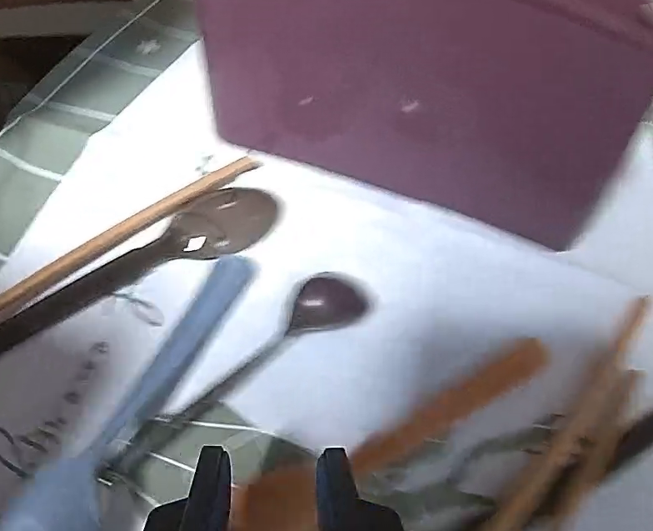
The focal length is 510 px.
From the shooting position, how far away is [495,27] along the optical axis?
15.0cm

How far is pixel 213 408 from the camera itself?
159 millimetres

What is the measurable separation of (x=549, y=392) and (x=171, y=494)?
0.439 feet

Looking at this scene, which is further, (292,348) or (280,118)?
(280,118)

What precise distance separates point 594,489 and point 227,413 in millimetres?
129

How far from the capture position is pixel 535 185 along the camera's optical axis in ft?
0.627

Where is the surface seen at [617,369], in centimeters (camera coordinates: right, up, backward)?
(11.4, -3.6, -17.3)

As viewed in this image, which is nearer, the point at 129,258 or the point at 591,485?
the point at 591,485

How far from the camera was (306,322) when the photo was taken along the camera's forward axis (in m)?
0.182

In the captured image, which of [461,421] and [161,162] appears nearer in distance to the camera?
[461,421]

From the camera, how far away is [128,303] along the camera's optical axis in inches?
7.15

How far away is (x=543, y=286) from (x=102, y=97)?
24.1cm

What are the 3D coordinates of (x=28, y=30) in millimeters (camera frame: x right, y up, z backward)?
(-233, 201, -336)

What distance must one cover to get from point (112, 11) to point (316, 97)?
0.844ft

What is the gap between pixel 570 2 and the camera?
0.443 feet

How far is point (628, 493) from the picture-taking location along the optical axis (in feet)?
0.478

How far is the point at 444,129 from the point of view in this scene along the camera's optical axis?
189mm

